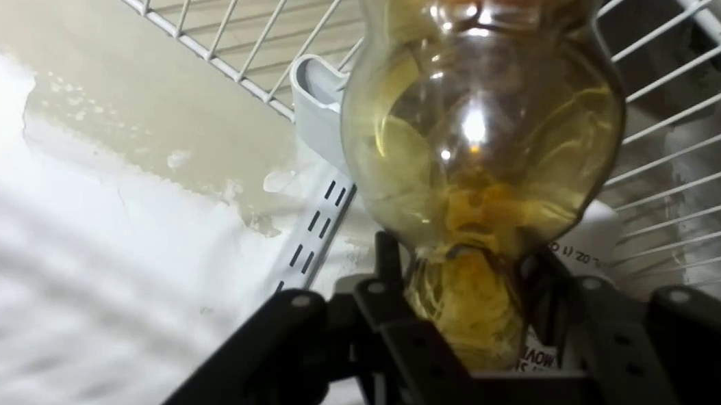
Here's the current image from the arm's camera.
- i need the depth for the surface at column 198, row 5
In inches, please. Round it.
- Somewhere near 16 in.
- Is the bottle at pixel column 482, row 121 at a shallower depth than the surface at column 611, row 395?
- nope
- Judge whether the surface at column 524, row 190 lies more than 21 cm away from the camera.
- nope
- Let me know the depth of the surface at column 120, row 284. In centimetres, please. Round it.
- 32 cm or so.
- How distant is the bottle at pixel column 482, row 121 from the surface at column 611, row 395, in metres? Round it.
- roughly 0.07 m
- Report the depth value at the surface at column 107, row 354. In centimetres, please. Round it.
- I'd say 31 cm.
